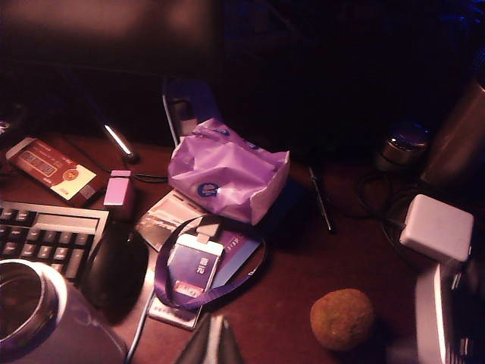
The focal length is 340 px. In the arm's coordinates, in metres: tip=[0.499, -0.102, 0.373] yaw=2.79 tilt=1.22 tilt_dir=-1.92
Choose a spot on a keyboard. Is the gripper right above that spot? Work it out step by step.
Keyboard: pixel (57, 236)
Where the gripper would land: below the image
Offset right in the image: about -0.220 m
Offset up in the image: about 0.185 m
Image right, in the arm's axes = (cos(yaw), sin(yaw)) = (cos(2.79), sin(2.79)) = (-0.939, 0.344)
Image up, in the arm's axes = (-sin(yaw), cos(yaw)) = (-0.344, -0.939)
Move = offset right * image right + offset up * image up = -0.220 * (-0.939, 0.344) + 0.185 * (-0.344, -0.939) = (0.143, -0.249) m
Goal = tip + move = (0.499, -0.102) + (0.143, -0.249) = (0.642, -0.351) m
Distance to move = sqrt(0.143^2 + (-0.249)^2) = 0.287 m
Lined up (within 0.02 m)? 0.287 >= 0.02, so no
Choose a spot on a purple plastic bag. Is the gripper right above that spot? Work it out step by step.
Purple plastic bag: pixel (233, 177)
Where the gripper would land: below the image
Offset right in the image: about -0.012 m
Offset up in the image: about 0.246 m
Image right, in the arm's axes = (cos(yaw), sin(yaw)) = (cos(2.79), sin(2.79)) = (-0.939, 0.344)
Image up, in the arm's axes = (-sin(yaw), cos(yaw)) = (-0.344, -0.939)
Move = offset right * image right + offset up * image up = -0.012 * (-0.939, 0.344) + 0.246 * (-0.344, -0.939) = (-0.073, -0.235) m
Goal = tip + move = (0.499, -0.102) + (-0.073, -0.235) = (0.426, -0.337) m
Distance to move = sqrt((-0.073)^2 + (-0.235)^2) = 0.246 m
Lined up (within 0.02 m)? 0.246 >= 0.02, so no
